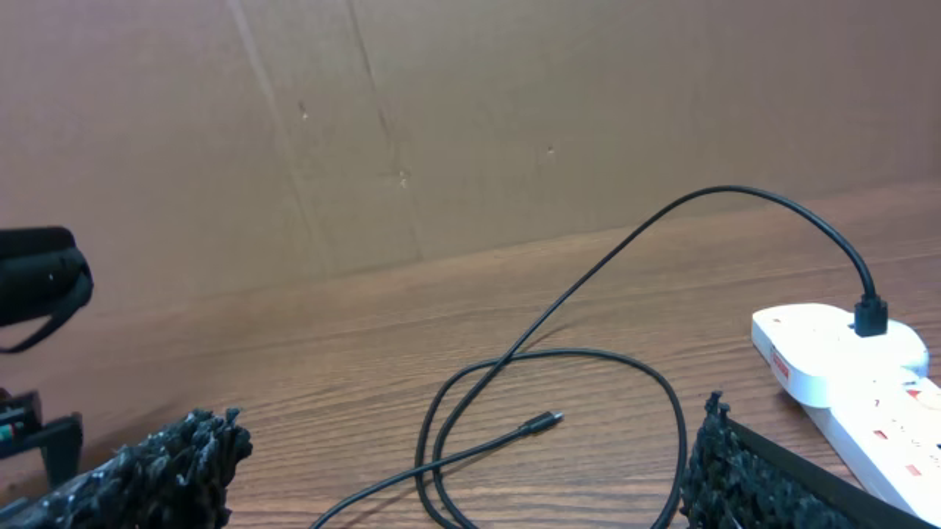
- In which lateral direction, left or right, does the black connector at column 871, row 325 sit relative to the gripper? Return JSON.
- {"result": "right"}
- How far to go forward till I'm level with the black connector at column 871, row 325, in m? Return JSON.
- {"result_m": 0.153}
